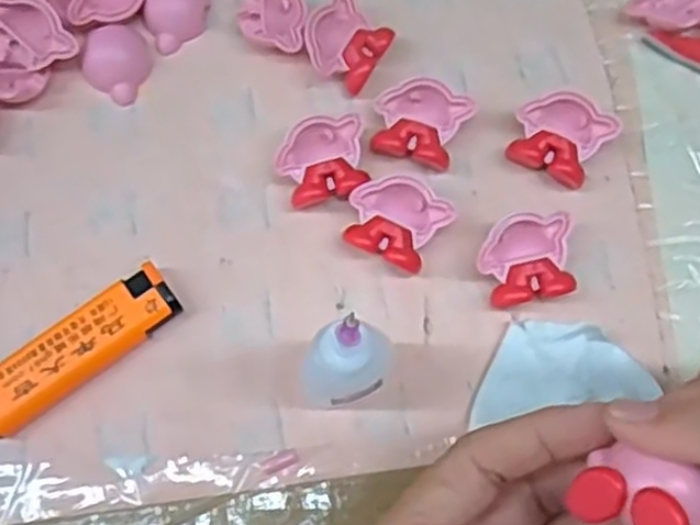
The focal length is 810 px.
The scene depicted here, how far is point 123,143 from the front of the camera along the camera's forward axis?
0.332 m

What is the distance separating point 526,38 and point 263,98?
114 millimetres

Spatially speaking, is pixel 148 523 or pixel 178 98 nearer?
pixel 148 523

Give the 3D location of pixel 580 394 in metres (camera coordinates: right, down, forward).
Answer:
(0.083, 0.048, 0.297)

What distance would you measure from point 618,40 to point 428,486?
0.211 m

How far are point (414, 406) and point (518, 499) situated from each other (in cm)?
5.9

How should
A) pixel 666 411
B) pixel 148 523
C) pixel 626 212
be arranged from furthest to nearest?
pixel 626 212 → pixel 148 523 → pixel 666 411

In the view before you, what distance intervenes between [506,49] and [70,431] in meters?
0.232

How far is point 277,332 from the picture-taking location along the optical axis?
0.307 metres

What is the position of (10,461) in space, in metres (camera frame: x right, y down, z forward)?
(-0.124, 0.073, 0.295)

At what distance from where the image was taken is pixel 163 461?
29.4 cm

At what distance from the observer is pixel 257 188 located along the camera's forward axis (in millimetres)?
326

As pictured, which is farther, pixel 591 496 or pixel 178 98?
pixel 178 98

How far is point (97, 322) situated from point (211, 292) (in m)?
0.044

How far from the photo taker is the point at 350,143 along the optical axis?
319 mm

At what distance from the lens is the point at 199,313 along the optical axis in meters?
0.308

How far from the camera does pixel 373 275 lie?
0.314m

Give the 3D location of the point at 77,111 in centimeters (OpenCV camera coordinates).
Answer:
(-11.4, -6.3, 33.7)

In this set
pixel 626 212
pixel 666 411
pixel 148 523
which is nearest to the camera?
pixel 666 411

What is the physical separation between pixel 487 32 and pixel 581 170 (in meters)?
0.077

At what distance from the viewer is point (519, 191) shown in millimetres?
324

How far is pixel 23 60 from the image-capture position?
1.071ft

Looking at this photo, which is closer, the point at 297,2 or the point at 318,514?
the point at 318,514
